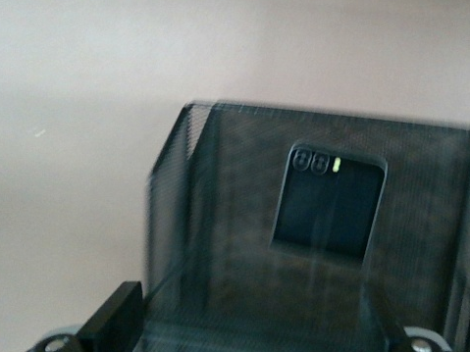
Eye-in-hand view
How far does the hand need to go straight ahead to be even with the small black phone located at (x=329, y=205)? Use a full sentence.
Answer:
To be level with the small black phone located at (x=329, y=205), the gripper must still advance 0.117 meters.
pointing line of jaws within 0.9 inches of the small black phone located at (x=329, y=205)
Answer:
No.
